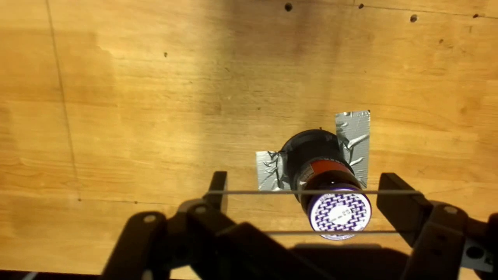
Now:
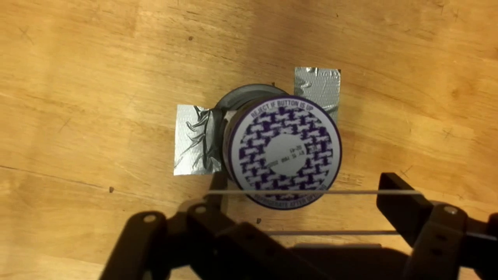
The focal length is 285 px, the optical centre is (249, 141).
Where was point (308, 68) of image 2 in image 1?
[345, 113]
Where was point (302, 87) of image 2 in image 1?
[341, 126]
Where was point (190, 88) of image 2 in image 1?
[263, 140]
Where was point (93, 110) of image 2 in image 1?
[203, 163]
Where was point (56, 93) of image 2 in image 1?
[179, 157]
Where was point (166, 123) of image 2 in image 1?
[250, 164]
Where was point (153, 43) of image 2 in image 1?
[234, 116]
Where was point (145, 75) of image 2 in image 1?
[232, 137]
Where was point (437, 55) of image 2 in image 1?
[447, 85]
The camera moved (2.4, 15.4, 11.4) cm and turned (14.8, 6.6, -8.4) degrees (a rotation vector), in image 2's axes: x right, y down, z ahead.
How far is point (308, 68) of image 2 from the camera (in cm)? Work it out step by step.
In image 1: (345, 113)
Lens distortion: small
Corrected for the turn = (345, 113) rotated by (-14.8, -6.6, 8.4) degrees = (308, 198)
Shift in y = 198 − 68 = 130 px
Pixels from centre = 198 − 141 = 57 px
Depth = (focal length × move down − pixels from centre × move ahead) / shift = (285 × 15.4 − 57 × 11.4) / 130 = (4389 − 649.8) / 130 = 3739.2 / 130 = 28.8 cm
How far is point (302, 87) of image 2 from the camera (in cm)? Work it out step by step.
In image 1: (341, 126)
Lens distortion: small
Corrected for the turn = (341, 126) rotated by (-14.8, -6.6, 8.4) degrees = (303, 211)
Shift in y = 211 − 87 = 124 px
Pixels from centre = 211 − 141 = 70 px
Depth = (focal length × move down − pixels from centre × move ahead) / shift = (285 × 15.4 − 70 × 11.4) / 124 = (4389 − 798) / 124 = 3591 / 124 = 29.0 cm
